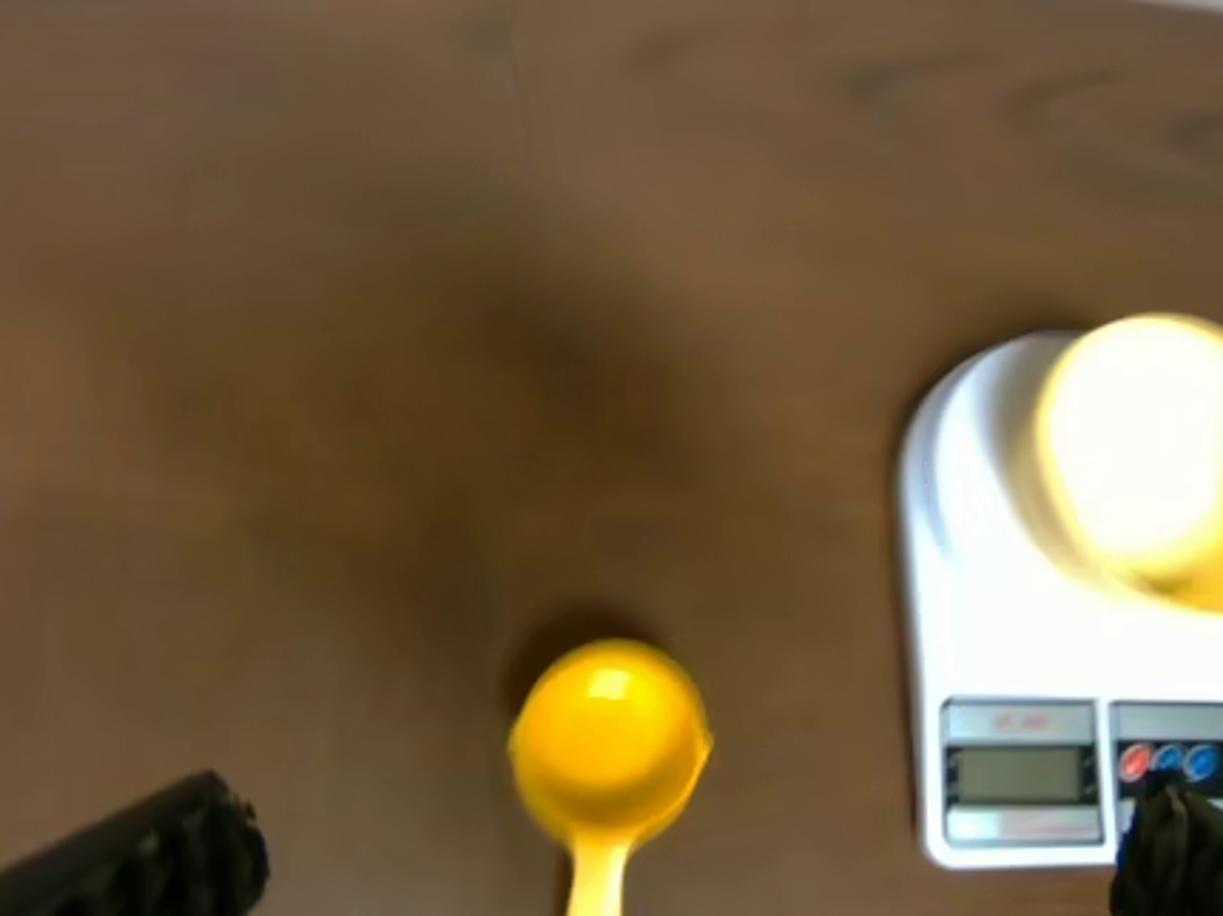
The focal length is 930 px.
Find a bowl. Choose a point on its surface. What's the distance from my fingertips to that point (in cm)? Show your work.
Where the fingertips would meet: at (689, 840), depth ~ 9.5 cm
Bowl: at (1181, 467), depth ~ 38.6 cm
Ahead = object depth - fingertip depth = 38.6 - 9.5 = 29.1 cm
Right of the fingertips ~ 20.4 cm
Down from the fingertips ~ -5.3 cm
Total distance = sqrt(ahead**2 + right**2 + down**2) = sqrt(29.1**2 + 20.4**2 + (-5.3)**2) = 35.9 cm
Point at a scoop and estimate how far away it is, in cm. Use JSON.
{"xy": [610, 758], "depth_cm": 32.8}
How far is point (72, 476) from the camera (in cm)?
34.0
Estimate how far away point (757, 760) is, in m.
0.356
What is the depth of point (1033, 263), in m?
0.464
